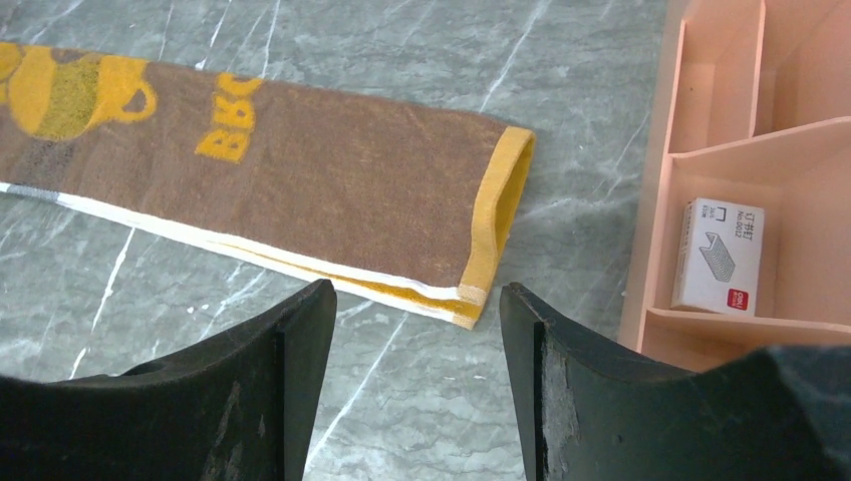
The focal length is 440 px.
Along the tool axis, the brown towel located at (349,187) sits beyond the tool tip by 130 mm.
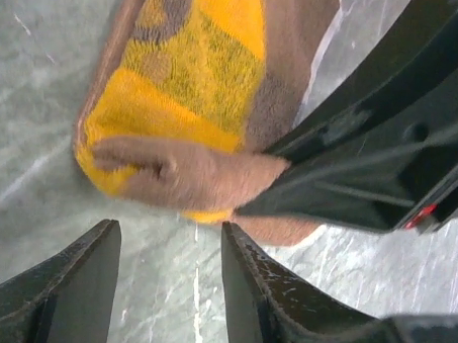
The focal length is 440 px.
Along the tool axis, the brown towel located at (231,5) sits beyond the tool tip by 115 mm.
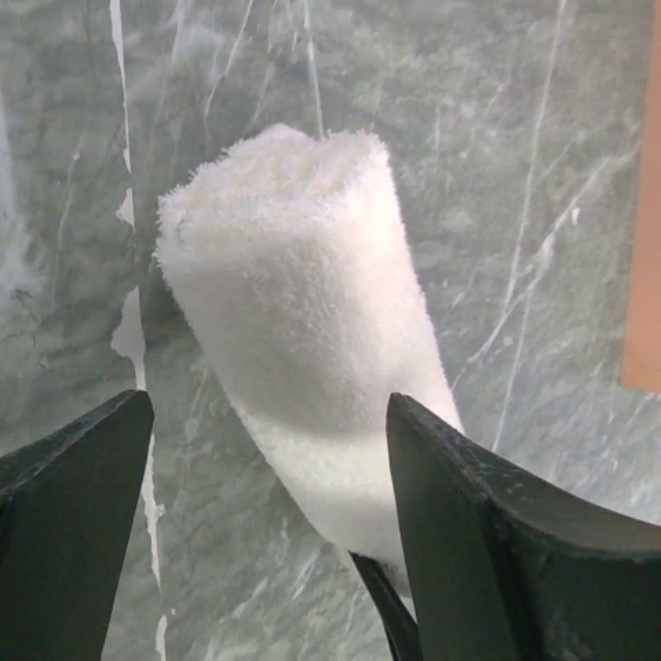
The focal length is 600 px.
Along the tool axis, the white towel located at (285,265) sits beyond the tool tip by 22 mm.
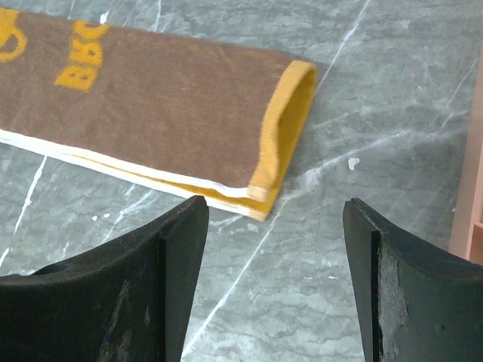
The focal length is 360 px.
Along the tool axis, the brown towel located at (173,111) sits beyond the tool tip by 140 mm.
